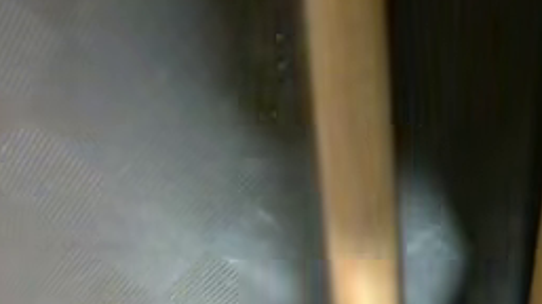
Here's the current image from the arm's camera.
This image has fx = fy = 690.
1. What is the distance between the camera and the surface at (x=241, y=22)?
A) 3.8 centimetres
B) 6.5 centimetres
B
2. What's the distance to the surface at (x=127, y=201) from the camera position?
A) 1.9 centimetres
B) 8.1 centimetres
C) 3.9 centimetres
B
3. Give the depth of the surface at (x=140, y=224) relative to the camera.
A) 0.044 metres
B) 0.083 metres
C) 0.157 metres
B
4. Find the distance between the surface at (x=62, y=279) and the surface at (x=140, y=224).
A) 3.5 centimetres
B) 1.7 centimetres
B
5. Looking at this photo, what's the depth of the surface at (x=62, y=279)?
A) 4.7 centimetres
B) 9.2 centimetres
B
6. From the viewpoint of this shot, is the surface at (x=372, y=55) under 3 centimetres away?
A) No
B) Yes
A
